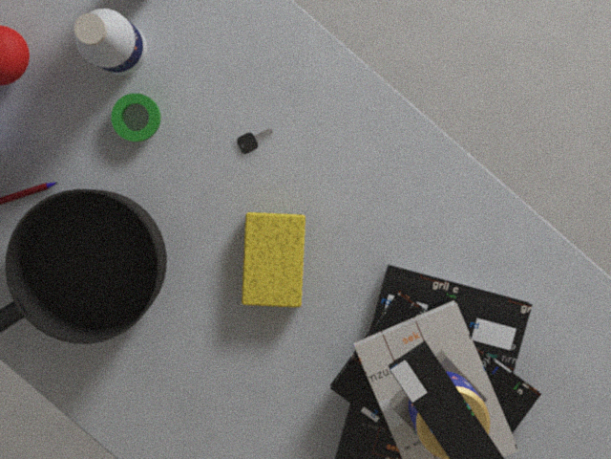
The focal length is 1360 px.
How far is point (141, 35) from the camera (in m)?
1.530
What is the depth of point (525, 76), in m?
2.436
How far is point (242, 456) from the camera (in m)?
1.586
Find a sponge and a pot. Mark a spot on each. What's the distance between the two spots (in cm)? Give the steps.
Sponge: at (273, 259), depth ~ 154.5 cm
Pot: at (83, 266), depth ~ 157.2 cm
Gap in the image plane ~ 22.1 cm
Depth gap = 157.2 - 154.5 = 2.7 cm
Total distance = sqrt(gap in the image plane**2 + depth gap**2) = sqrt(22.1**2 + 2.7**2) = 22.3 cm
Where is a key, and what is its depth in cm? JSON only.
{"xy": [251, 141], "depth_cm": 156.6}
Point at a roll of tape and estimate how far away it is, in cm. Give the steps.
Position in the image: (121, 109)
Edges: (118, 100), (153, 134)
Size in pixels = sqrt((153 - 118)**2 + (134 - 100)**2) = 49 px
True size ~ 5.5 cm
Distance from the camera = focal length * true size / size in pixels = 1360 * 5.5 / 49 = 152.7 cm
